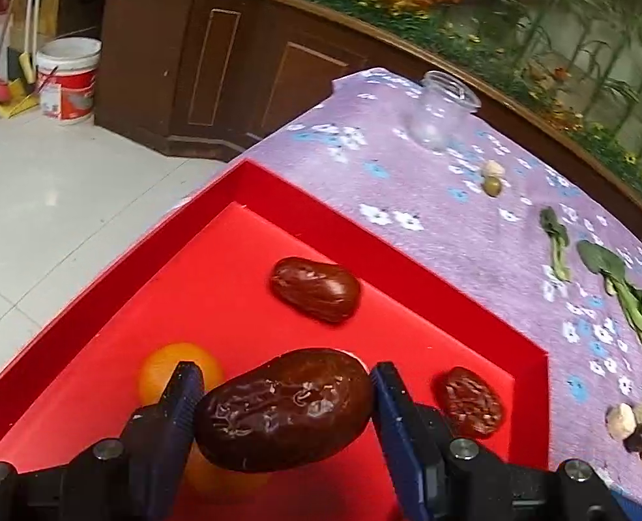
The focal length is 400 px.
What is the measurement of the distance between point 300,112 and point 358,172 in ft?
3.76

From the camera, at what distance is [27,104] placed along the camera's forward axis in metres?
1.40

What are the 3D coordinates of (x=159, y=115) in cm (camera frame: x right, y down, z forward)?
(-61.7, -56.7, 139.3)

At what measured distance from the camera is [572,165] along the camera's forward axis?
1.19 metres

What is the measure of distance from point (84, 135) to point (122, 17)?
1.771 feet

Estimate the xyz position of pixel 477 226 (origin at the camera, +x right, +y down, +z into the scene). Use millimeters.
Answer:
(158, -34, 382)

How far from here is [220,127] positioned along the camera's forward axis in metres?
1.53

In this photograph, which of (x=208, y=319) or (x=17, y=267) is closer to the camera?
(x=208, y=319)

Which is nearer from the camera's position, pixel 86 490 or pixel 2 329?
pixel 86 490

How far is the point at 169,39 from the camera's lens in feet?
3.91

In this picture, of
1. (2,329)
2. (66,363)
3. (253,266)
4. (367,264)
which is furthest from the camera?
(2,329)

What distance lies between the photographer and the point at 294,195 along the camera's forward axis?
233 mm

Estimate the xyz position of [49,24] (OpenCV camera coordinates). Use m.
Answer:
(-1.225, -1.116, 1.300)

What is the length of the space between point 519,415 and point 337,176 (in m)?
0.24

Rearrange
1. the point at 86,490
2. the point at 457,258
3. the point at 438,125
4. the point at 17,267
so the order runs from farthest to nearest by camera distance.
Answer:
the point at 17,267 > the point at 438,125 > the point at 457,258 > the point at 86,490

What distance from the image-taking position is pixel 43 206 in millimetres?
1116

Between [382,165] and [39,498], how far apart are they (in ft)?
1.26

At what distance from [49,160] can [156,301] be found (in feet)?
4.96

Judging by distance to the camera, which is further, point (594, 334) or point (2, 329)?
point (2, 329)

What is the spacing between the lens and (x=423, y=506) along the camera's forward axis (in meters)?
0.07

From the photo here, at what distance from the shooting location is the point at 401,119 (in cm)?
51.2

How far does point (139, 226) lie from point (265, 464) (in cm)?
126.6

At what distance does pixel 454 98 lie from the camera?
429 mm
